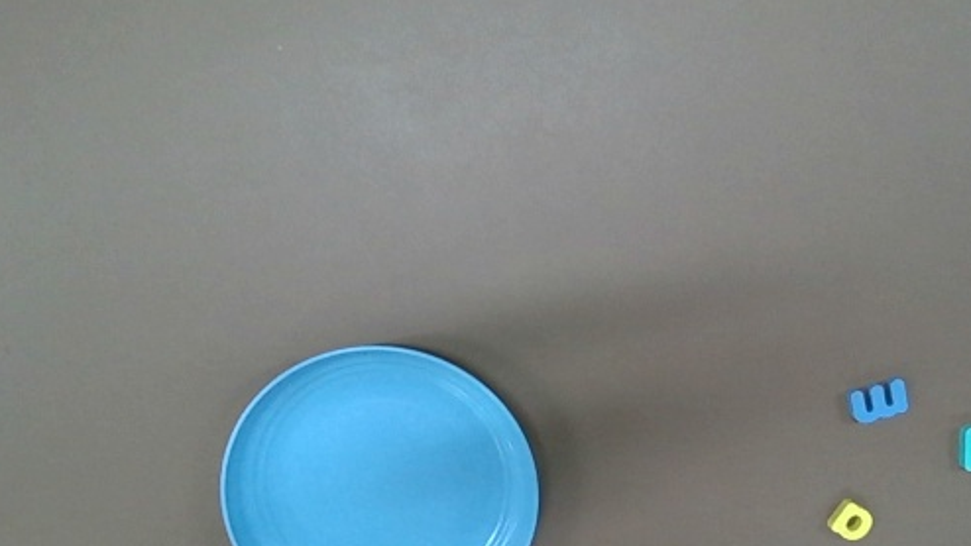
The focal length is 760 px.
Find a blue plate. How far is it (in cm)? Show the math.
Position in the image: (382, 476)
Endpoints: (223, 492), (537, 492)
Size in pixels = 537 - 223 = 314 px
True size ≈ 19.7 cm
Distance = focal length × true size / size in pixels = 760 × 19.7 / 314 = 47.7 cm
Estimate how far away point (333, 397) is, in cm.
48.0
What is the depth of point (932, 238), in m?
0.481
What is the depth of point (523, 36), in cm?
44.3
